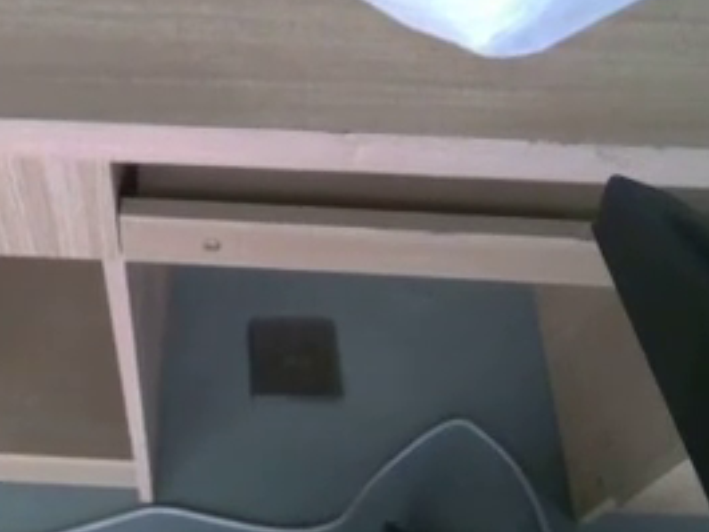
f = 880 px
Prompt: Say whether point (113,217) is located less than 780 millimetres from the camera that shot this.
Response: Yes.

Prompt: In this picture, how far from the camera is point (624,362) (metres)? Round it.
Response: 0.98 metres.

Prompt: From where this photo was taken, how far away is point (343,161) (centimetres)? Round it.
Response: 43 centimetres.

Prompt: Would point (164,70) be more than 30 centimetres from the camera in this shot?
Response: Yes.

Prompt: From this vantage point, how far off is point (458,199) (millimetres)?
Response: 522 millimetres.

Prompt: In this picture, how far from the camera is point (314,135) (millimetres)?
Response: 415 millimetres.

